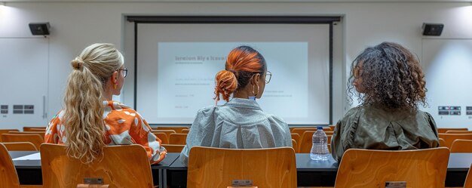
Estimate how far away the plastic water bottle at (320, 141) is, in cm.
166.1
